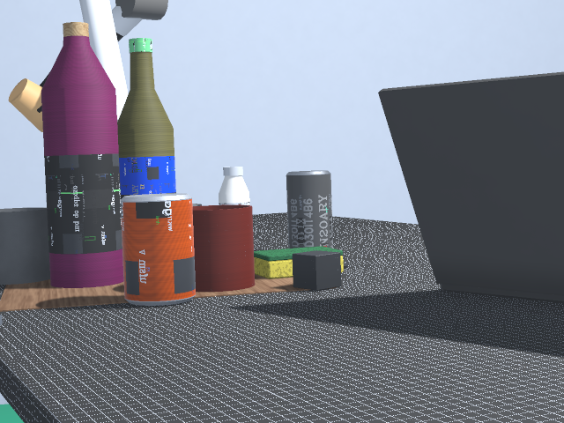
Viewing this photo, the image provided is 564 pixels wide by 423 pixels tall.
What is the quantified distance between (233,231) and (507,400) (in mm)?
491

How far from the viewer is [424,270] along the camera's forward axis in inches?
43.24

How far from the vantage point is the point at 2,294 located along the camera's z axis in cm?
100.9

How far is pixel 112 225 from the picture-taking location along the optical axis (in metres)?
1.05

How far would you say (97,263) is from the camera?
1.04 meters

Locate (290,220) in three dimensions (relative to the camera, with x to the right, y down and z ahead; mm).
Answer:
(12, 14, 1307)

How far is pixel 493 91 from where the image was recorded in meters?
0.78

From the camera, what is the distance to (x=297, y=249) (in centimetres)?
111.4

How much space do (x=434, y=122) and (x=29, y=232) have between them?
0.53 m

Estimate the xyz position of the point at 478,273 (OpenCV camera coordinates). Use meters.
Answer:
(0.198, 0.062, 0.899)

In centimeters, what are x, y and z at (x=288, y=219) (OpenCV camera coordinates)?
(1.0, 1.2, 131.3)

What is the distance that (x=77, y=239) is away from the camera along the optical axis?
103.0 centimetres

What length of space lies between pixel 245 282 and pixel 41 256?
28.3 centimetres

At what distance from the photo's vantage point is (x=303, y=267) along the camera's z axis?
3.195ft

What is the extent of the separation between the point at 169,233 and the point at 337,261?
197 mm

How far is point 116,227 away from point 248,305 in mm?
247

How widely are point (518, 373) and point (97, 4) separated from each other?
114.6 cm

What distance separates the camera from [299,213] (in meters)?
1.29
